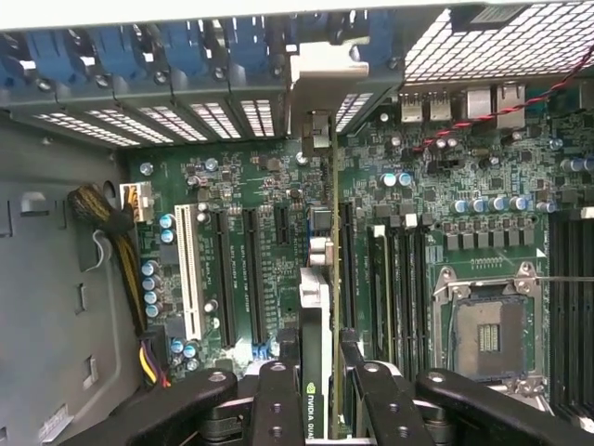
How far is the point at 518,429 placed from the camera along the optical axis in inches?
3.09

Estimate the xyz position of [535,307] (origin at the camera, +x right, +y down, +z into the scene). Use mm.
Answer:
(165, 54, 248)

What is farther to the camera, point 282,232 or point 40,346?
point 282,232

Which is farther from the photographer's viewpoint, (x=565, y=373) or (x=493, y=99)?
(x=565, y=373)

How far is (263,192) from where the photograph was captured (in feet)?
0.781

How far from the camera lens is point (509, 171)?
24.2cm

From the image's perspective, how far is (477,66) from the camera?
0.180 metres

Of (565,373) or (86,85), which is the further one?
(565,373)

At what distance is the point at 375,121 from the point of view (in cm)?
23.5

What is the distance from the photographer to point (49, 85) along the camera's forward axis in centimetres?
12.4

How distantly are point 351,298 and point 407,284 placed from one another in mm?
39

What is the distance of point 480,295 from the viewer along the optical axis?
0.246 metres

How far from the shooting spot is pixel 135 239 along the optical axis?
236 mm

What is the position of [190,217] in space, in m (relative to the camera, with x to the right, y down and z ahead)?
(-0.065, -0.006, 0.226)

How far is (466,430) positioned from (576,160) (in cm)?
22.3

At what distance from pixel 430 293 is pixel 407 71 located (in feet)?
0.467

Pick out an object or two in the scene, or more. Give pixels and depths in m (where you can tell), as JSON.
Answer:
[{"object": "gpu", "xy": [316, 307]}, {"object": "motherboard", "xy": [445, 186], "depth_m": 0.241}, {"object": "CPU socket", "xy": [487, 335], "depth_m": 0.249}]

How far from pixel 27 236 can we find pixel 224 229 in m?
0.109
